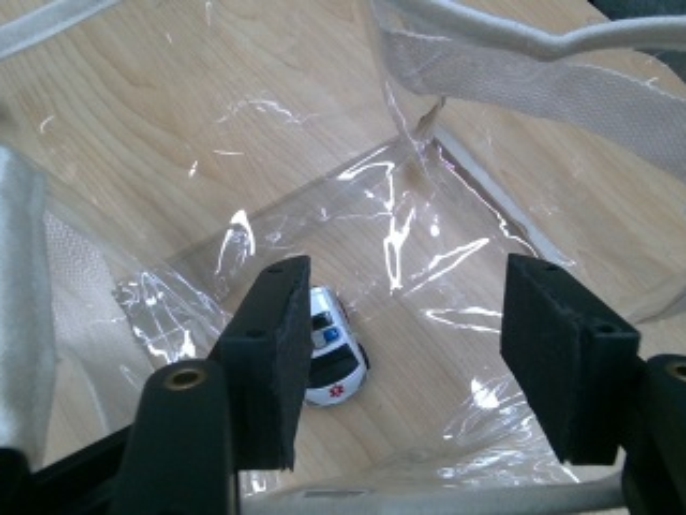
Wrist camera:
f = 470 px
1. Is it more than 10 cm from the camera to the car seen at (331, 348)?
Yes.
2. Is the gap between the camera and the spot at (635, 415) smaller than 10 cm?
Yes.
3. how far apart the car seen at (331, 348) and the spot at (13, 346)
I need it in cm. Reply in plain English.
Around 15.1 cm, point to point.
4. So how far away from us is the spot at (674, 196) in this picture, in cm? Reply in plain English.
Approximately 31.7 cm.
